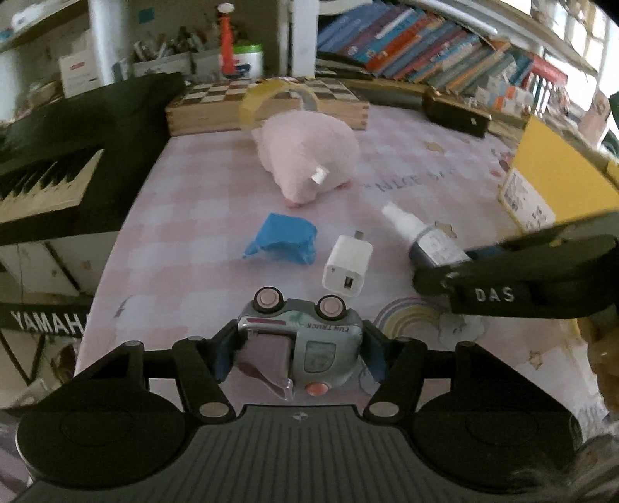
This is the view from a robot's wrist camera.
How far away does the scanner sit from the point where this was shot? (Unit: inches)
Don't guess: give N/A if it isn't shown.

N/A

Where in the image can you see a silver toy truck? Don't guess: give N/A if it isn't shown.

x=310, y=341

Estimate the distance from the camera to the spot at x=217, y=23. (Unit: inches)

18.9

